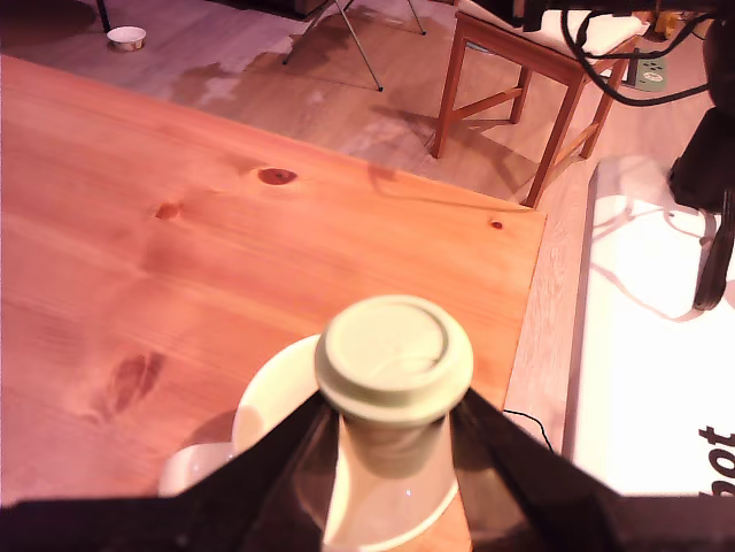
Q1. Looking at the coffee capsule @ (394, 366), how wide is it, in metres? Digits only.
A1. 0.032

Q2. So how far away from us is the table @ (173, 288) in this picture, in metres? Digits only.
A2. 0.319

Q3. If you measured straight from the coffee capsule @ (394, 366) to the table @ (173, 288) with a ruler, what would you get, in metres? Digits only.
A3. 0.244

